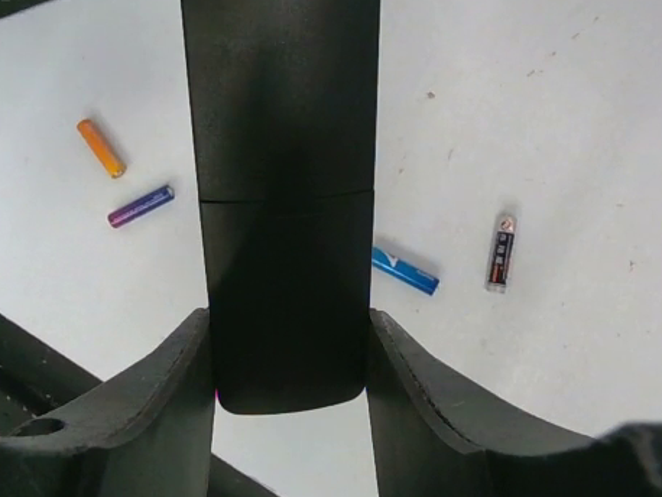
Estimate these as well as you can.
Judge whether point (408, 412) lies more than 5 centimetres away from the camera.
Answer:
yes
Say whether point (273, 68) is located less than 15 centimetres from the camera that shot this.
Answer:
yes
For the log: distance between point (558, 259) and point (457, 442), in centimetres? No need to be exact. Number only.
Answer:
27
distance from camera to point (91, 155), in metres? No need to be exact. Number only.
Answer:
0.36
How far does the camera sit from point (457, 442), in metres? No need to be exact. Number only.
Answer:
0.07
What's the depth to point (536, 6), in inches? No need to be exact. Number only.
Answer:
13
